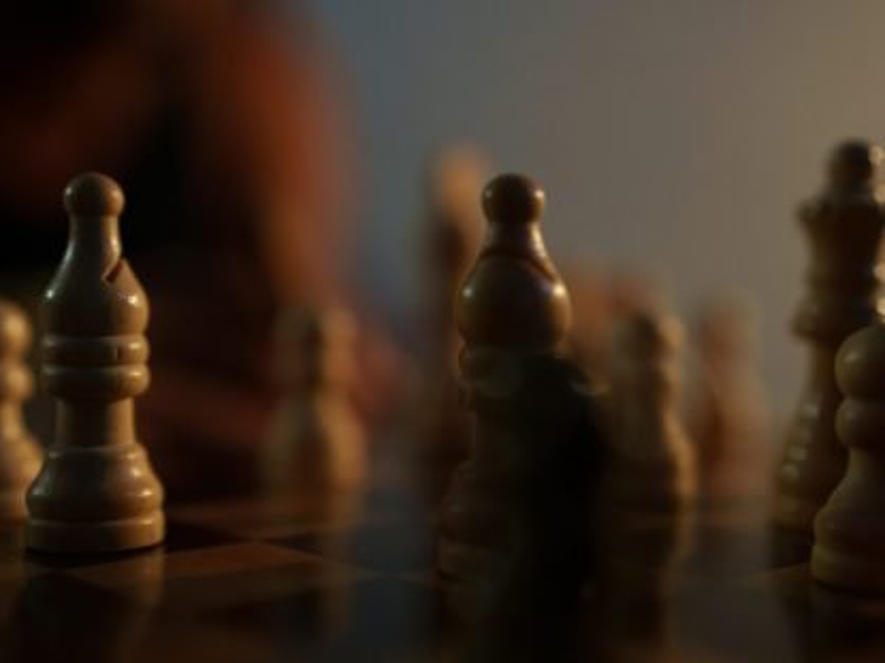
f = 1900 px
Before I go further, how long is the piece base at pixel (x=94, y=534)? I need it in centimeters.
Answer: around 2.6 centimetres
